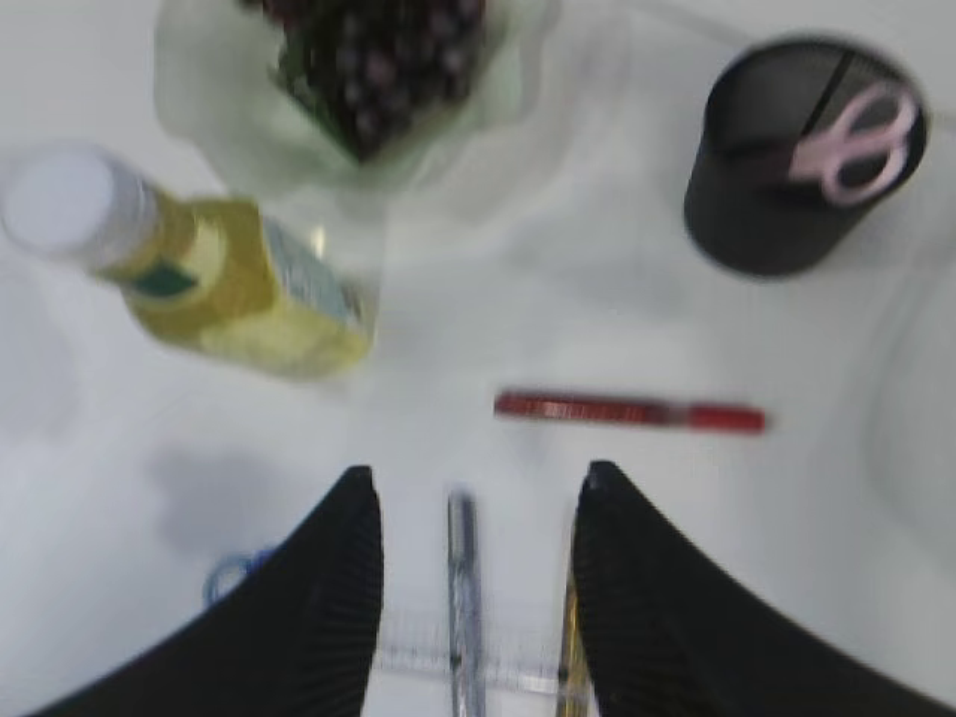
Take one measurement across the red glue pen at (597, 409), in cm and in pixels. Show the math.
Physical size ≈ 13.4 cm
Edge pixels: (494, 402), (770, 421)
Apparent size = √((770 − 494)² + (421 − 402)²) = 277 px
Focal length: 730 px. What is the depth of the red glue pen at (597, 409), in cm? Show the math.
Depth = focal length × physical size ÷ apparent size = 730 × 13.4 ÷ 277 = 35.3 cm
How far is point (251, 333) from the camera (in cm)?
29.8
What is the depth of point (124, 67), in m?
0.489
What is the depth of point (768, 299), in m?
0.374
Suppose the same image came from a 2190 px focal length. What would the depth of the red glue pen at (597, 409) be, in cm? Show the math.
Depth = focal length × physical size ÷ apparent size = 2190 × 13.4 ÷ 277 = 105.9 cm
